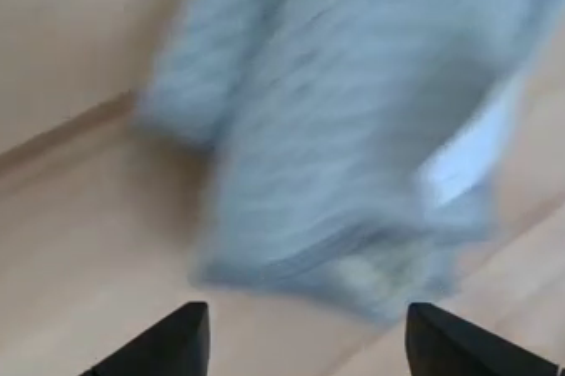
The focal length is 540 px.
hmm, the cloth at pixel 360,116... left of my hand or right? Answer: Right
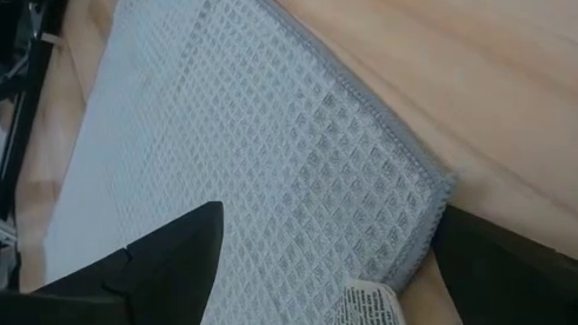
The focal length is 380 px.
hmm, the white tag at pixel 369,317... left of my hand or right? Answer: Right
